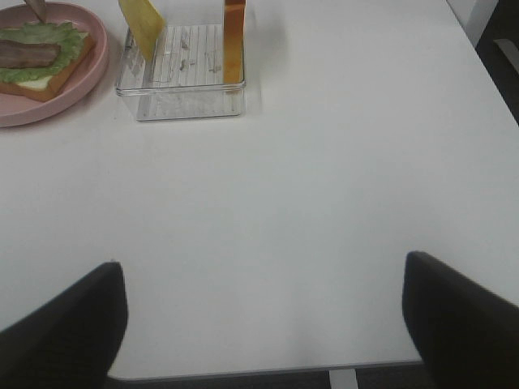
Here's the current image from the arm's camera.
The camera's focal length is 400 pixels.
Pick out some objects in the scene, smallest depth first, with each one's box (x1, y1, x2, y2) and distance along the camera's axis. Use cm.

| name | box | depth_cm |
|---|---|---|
| pink plate | [0, 2, 109, 126] | 45.1 |
| sandwich | [0, 22, 95, 101] | 45.9 |
| clear plastic basket | [115, 0, 245, 121] | 48.2 |

